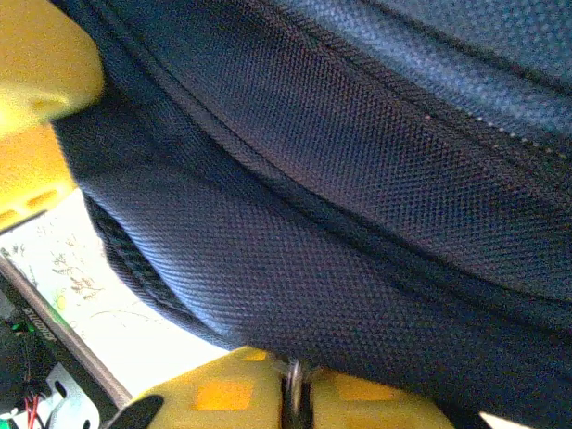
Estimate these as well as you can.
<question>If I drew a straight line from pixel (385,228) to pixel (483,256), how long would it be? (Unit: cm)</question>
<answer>1.9</answer>
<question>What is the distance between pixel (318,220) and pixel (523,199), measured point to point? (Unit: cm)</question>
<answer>3.9</answer>
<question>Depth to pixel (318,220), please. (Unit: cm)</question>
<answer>7.7</answer>
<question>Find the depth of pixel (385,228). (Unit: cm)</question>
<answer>7.2</answer>
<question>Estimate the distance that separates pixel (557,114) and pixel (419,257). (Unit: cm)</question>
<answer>3.4</answer>
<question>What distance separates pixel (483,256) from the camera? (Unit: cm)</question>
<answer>6.8</answer>
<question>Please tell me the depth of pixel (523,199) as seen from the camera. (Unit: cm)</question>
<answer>6.6</answer>
